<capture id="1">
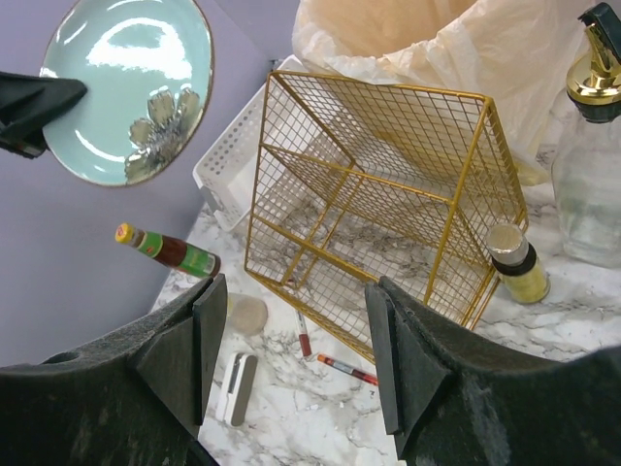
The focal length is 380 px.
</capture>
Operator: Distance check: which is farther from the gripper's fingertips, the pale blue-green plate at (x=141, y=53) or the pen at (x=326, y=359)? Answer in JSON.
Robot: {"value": "pen"}
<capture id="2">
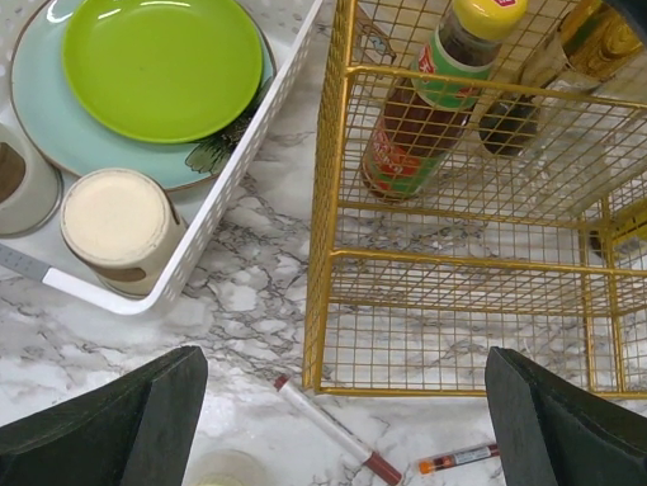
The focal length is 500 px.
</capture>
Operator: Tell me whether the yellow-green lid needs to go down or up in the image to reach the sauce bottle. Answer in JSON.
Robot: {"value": "down"}
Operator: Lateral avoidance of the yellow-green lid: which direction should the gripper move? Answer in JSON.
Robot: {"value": "left"}
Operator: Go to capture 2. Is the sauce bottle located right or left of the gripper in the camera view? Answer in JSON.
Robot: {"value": "right"}
